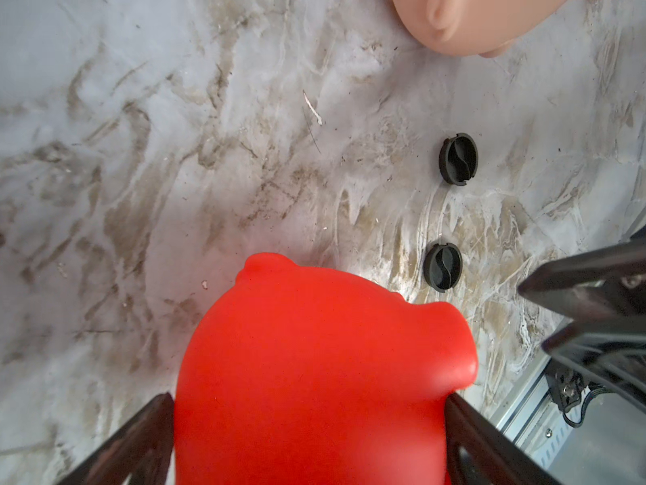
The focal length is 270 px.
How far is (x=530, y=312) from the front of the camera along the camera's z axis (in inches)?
11.21

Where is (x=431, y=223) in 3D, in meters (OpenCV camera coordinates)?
(0.082, -0.013, 0.212)

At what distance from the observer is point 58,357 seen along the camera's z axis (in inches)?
4.44

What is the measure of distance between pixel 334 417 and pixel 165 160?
12.5 centimetres

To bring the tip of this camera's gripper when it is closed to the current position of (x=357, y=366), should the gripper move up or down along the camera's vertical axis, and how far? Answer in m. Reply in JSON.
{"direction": "up", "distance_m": 0.020}

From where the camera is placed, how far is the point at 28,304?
0.107 metres

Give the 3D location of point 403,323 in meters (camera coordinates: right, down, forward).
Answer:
(0.025, 0.024, 0.088)

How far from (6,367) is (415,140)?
0.247 metres

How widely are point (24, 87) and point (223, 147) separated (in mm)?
76

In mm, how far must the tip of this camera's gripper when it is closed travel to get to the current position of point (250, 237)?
86

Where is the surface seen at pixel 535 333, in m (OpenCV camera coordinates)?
(0.219, 0.089, 0.292)

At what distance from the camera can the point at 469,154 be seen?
0.216 metres

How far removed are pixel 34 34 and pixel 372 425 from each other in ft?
0.591

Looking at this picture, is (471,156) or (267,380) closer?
(267,380)

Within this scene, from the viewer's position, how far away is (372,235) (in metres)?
0.187

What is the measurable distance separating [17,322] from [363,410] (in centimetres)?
14.3

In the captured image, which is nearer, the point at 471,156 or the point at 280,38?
the point at 280,38

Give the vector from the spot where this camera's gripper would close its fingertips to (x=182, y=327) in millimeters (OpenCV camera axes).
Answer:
(-67, -12, 42)

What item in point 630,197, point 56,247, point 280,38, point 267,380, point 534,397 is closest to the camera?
point 267,380

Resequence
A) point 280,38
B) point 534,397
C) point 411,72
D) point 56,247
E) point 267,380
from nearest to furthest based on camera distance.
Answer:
point 267,380 → point 56,247 → point 280,38 → point 411,72 → point 534,397

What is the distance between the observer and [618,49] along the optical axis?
0.318 meters

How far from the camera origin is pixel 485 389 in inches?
10.29

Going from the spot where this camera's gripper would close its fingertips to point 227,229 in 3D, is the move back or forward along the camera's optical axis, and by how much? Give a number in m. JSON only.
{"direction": "forward", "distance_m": 0.050}

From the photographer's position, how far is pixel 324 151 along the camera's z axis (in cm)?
16.6

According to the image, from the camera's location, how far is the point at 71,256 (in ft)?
0.370

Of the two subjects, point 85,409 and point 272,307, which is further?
point 85,409

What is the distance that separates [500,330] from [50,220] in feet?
1.091
